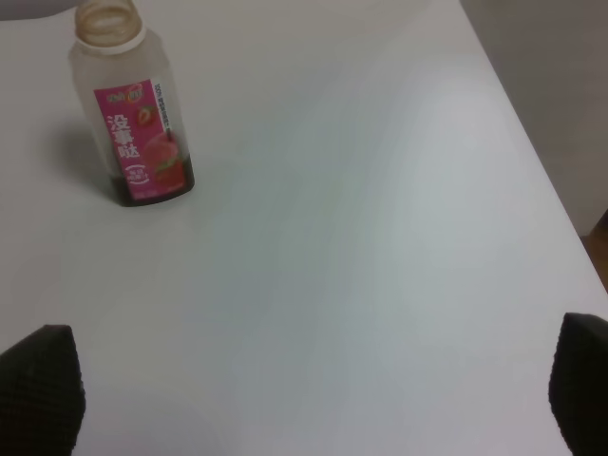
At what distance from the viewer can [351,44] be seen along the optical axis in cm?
57.3

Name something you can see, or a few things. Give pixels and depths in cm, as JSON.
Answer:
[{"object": "drink", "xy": [133, 119], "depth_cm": 37.3}, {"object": "tabletop", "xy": [380, 237], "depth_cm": 41.9}]

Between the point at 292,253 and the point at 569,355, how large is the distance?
308 mm

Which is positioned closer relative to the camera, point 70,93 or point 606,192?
point 70,93

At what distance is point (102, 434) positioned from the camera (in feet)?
1.066

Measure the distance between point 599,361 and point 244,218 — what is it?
0.344m

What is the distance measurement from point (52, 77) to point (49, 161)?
0.111 metres

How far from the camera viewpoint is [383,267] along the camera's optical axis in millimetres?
402

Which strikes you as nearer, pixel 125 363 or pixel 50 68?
pixel 125 363

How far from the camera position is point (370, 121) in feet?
1.645

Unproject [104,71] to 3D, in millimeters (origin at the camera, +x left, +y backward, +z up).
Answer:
(118, -347, 96)

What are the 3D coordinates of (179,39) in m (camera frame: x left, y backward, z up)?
(0.122, -0.571, 0.190)

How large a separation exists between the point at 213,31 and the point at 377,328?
1.196 ft

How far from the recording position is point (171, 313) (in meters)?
0.375

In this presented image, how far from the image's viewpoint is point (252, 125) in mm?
494

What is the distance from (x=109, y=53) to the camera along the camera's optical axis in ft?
1.115

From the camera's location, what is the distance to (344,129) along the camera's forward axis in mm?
493

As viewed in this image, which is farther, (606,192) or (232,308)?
(606,192)
